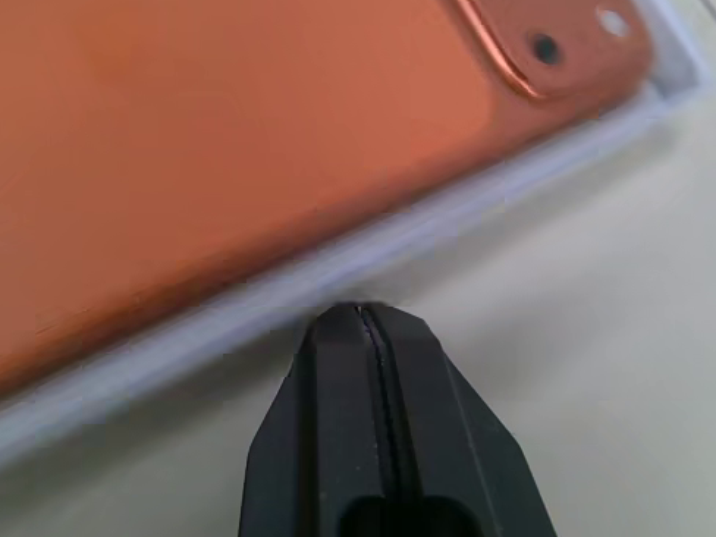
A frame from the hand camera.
[request] Measure how much further back the spot at pixel <137, 385> is relative to the spot at pixel <278, 480>.
1: 1.6 inches 2: 0.8 inches
[reply] 2
[request] How far from the camera would you say the spot at pixel <344, 251> is?
1: 1.8 inches 2: 3.6 inches
[reply] 2
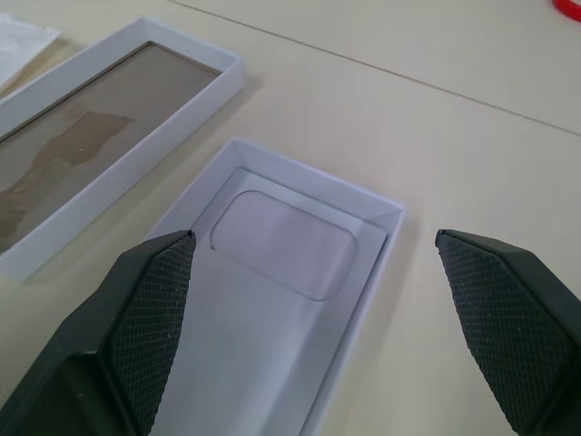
[request] Measure how much further back the spot at pixel <201, 158> is relative to the spot at pixel <384, 207>.
1: 0.5 inches 2: 1.2 inches 3: 0.8 inches
[reply] 2
[request] How far from the camera would you say the spot at pixel <236, 56> is?
1: 9.6 inches 2: 19.1 inches
[reply] 1
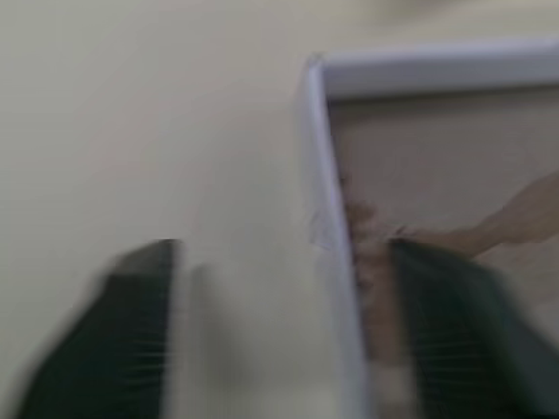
[request] How far from the camera would you say the spot at pixel <356, 333> is?
1: 2.2 inches 2: 3.8 inches
[reply] 2
